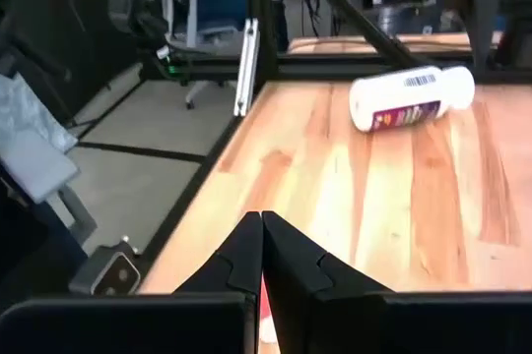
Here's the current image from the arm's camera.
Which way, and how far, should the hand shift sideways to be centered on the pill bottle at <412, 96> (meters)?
Right by 0.197 m
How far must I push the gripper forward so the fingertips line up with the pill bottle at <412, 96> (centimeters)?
Around 28.8 cm
